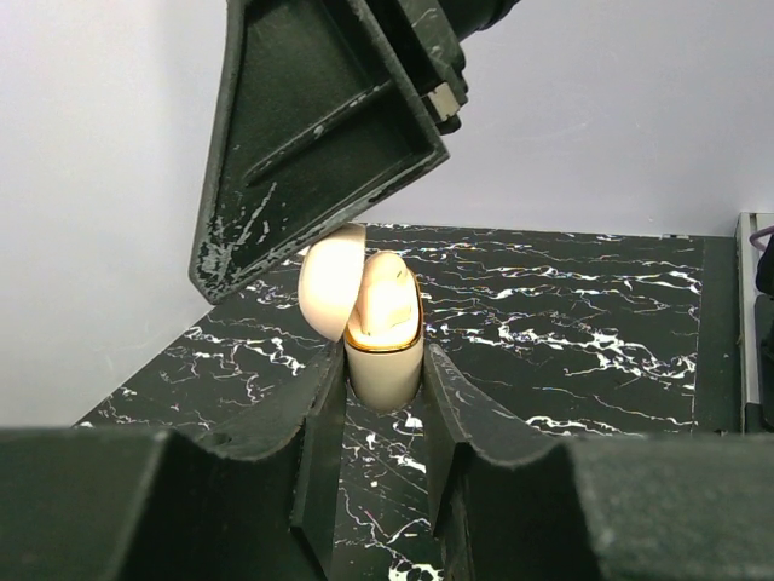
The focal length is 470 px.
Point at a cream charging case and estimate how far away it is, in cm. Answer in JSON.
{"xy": [336, 301], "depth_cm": 12.3}
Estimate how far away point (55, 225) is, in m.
0.587
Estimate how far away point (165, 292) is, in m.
0.731
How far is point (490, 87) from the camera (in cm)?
74.2
